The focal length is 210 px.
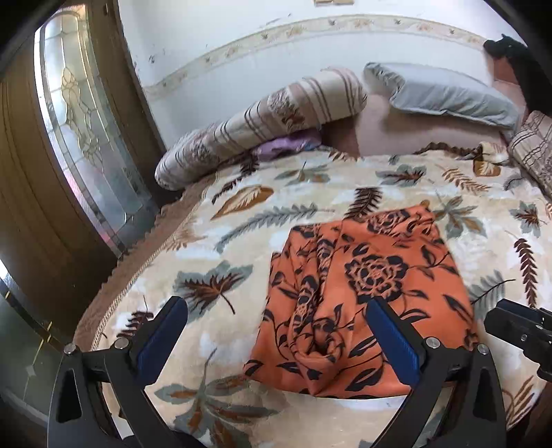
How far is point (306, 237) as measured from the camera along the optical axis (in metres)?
0.31

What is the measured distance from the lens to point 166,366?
0.733 feet

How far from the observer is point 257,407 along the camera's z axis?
16.8 cm

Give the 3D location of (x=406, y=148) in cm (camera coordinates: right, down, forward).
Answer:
(42.0, -28.1, 53.6)

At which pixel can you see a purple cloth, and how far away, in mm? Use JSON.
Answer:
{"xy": [286, 145], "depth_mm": 584}

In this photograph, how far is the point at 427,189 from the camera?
1.269 feet

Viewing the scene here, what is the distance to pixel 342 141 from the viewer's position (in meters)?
0.61

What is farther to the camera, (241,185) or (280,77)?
(280,77)

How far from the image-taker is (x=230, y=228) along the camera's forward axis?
45.5 centimetres

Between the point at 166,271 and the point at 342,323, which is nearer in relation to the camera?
the point at 342,323

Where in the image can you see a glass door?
(79,145)

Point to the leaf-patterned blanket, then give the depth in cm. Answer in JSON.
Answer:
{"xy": [242, 221], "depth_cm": 46.3}

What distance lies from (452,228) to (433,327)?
254 mm

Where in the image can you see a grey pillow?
(442,93)

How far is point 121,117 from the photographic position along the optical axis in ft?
2.29

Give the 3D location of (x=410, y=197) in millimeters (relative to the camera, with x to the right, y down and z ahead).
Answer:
(290, -84, 383)

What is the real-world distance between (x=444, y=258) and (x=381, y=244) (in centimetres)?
8.8

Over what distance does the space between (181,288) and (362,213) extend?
36.3 centimetres

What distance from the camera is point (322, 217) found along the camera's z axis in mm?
406

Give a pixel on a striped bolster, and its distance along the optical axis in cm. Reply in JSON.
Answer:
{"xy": [255, 128], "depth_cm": 52.8}

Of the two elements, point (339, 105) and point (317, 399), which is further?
point (339, 105)

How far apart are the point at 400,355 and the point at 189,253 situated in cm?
42.0
